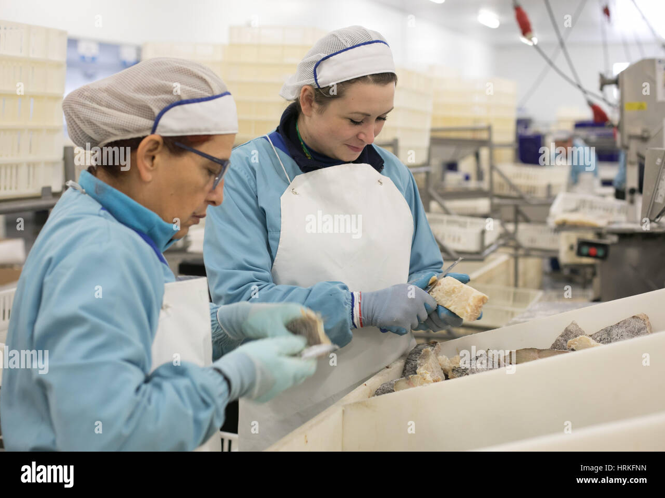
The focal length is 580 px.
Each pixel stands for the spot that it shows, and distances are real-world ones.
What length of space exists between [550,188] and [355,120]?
5.43 metres

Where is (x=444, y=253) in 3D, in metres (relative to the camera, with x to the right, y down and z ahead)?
(0.75, 0.03, 3.91)

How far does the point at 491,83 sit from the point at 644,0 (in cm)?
565

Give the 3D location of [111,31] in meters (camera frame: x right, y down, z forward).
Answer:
(-2.39, -2.35, 6.29)

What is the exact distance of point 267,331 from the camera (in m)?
1.24

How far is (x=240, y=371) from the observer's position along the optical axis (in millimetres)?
973

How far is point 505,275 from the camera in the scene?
4.86 m

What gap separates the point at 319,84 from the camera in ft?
5.58

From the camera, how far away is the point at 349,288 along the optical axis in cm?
179

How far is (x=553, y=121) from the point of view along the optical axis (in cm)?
1788

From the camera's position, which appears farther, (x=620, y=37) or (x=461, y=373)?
(x=620, y=37)

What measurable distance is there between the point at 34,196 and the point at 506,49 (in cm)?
1908

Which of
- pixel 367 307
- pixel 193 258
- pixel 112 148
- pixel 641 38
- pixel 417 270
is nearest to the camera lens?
pixel 112 148

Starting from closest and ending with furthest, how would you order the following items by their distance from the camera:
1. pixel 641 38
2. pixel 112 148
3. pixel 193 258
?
1. pixel 112 148
2. pixel 193 258
3. pixel 641 38

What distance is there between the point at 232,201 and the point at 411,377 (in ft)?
2.34

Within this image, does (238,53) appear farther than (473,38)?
No

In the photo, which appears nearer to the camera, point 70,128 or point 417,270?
point 70,128

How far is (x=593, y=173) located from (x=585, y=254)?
519 centimetres

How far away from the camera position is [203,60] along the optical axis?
4197 mm

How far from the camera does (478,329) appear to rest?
3.76 meters

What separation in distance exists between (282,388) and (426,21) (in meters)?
14.1

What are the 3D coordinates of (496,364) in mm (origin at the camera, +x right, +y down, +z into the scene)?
(477, 336, 1689)

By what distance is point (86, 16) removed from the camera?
6.03 m
